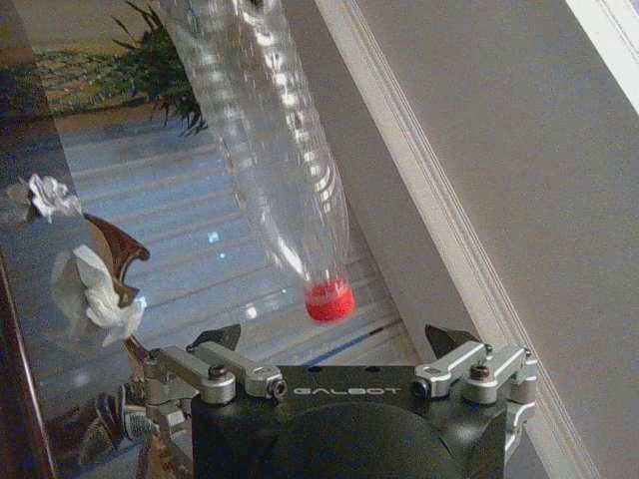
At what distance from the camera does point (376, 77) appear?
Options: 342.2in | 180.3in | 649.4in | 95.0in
95.0in

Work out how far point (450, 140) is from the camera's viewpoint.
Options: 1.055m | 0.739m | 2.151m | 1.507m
2.151m

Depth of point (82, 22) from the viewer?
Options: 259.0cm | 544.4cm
259.0cm

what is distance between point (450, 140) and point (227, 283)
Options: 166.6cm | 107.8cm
166.6cm

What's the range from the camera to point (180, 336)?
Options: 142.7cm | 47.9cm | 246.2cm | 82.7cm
246.2cm

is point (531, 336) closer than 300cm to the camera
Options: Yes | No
Yes

